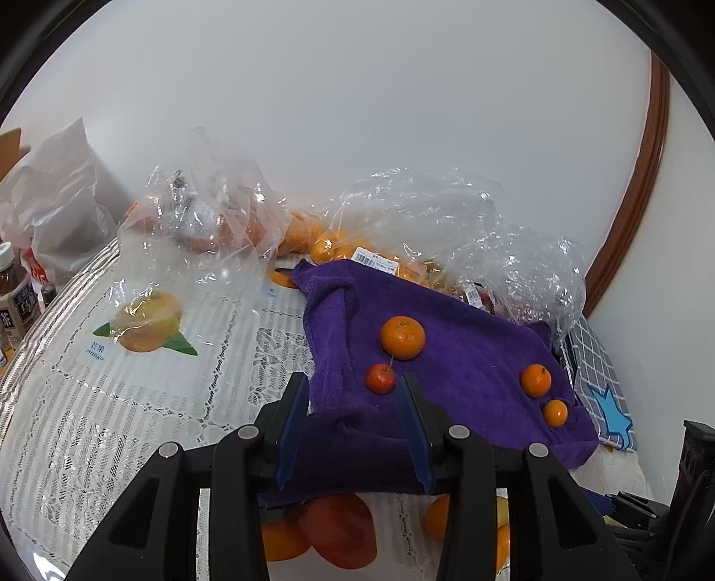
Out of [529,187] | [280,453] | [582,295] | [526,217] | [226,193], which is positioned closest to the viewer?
[280,453]

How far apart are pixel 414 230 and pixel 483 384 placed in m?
0.23

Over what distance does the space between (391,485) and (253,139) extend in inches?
16.95

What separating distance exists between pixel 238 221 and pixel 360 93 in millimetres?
261

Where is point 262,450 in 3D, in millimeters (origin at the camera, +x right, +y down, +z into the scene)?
(-28, 43, 74)

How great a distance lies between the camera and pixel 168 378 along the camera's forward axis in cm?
14.8

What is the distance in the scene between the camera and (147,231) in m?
0.17

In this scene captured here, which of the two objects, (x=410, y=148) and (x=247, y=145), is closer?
(x=247, y=145)

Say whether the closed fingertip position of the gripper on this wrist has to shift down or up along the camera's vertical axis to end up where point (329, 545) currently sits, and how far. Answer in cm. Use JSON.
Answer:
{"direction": "down", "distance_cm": 9.0}

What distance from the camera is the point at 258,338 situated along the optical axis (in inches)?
8.29

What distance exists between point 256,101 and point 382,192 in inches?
9.15

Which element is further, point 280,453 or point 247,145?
point 247,145

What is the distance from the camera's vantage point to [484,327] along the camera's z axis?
34.2cm

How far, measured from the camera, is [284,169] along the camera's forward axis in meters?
0.35

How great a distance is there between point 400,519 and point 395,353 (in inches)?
5.53

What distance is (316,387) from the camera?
17.0 centimetres

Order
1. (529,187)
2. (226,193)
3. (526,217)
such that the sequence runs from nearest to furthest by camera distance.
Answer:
(226,193), (529,187), (526,217)

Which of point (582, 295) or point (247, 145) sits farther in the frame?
point (582, 295)

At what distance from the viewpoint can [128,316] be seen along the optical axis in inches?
6.21

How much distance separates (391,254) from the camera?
1.176ft

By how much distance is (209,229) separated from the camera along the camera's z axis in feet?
0.74

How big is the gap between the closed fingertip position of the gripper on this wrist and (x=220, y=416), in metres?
0.09

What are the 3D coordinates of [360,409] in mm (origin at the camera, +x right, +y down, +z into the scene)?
(4, 57, 152)

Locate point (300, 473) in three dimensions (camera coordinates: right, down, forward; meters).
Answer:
(-0.027, 0.083, 0.121)

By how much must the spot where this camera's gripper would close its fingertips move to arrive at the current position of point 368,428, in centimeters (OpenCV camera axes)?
(0.9, 3.4, 2.0)

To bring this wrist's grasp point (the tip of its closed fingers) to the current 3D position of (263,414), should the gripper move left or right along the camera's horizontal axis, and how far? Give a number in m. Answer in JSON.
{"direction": "left", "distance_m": 0.031}

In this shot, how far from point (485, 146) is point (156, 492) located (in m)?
0.53
